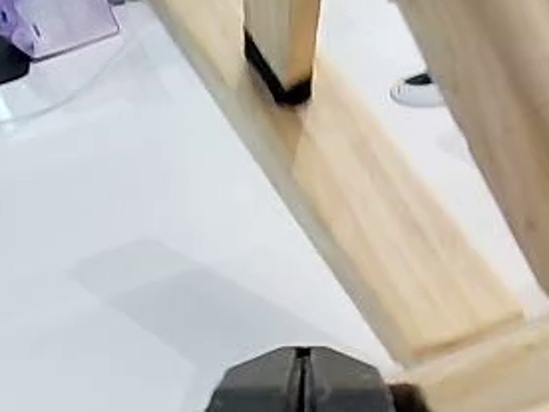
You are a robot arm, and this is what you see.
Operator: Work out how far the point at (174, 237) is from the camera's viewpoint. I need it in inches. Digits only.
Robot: 12.6
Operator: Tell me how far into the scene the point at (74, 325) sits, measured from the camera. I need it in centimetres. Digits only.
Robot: 27.0
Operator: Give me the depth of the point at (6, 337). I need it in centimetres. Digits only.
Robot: 27.2
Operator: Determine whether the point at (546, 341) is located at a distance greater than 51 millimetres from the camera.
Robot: Yep
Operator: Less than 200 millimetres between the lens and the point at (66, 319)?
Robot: Nope
